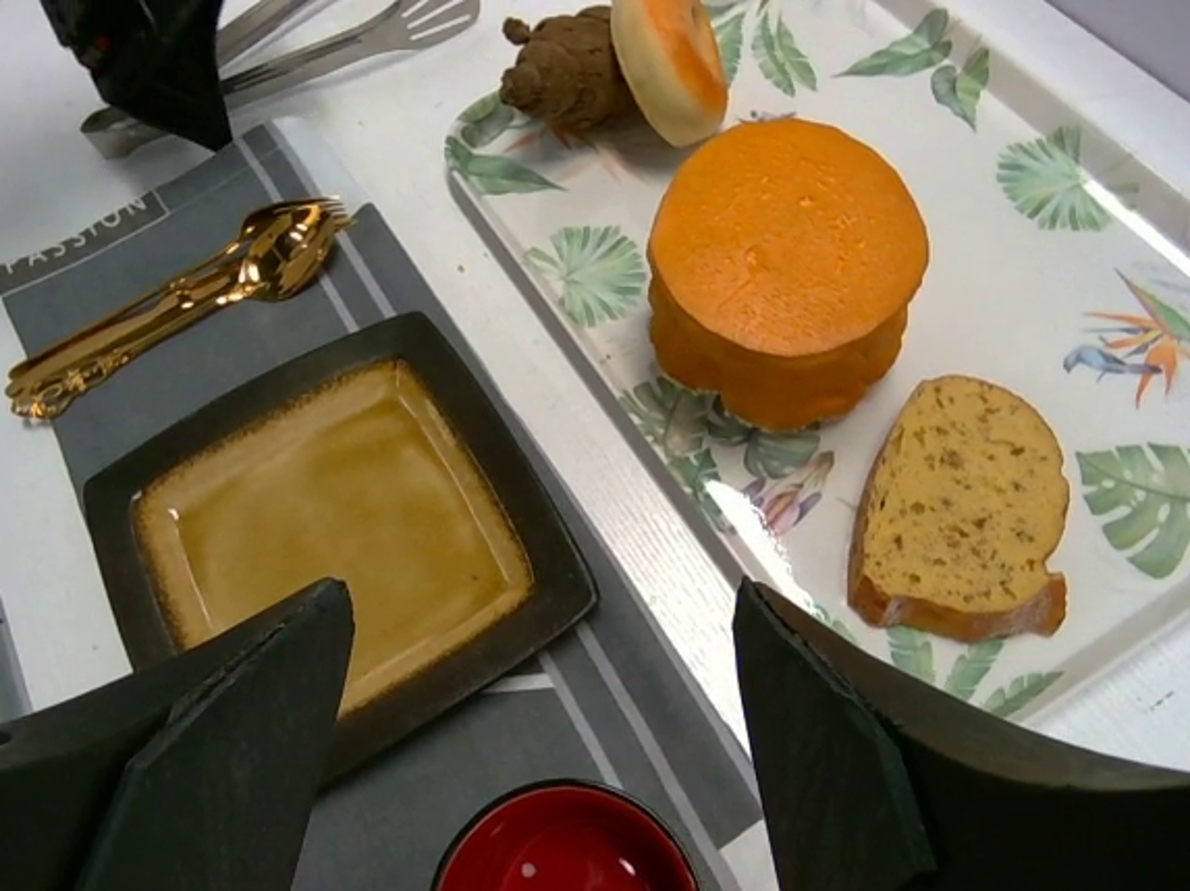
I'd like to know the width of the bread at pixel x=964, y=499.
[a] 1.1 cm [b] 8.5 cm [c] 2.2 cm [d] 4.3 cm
b
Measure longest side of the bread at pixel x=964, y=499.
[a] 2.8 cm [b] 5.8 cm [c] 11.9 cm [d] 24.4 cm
c
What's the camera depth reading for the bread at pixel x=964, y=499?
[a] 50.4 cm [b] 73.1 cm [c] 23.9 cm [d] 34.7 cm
d
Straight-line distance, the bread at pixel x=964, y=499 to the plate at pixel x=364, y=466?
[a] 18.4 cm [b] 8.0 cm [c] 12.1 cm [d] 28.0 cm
d
